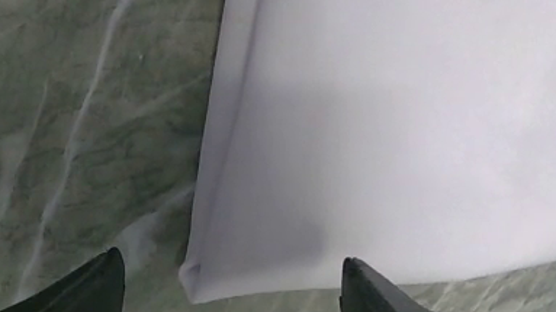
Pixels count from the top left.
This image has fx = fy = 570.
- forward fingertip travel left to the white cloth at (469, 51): 2.7 inches.
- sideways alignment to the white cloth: 2.8 inches right.
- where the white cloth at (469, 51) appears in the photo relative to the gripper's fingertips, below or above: Above.
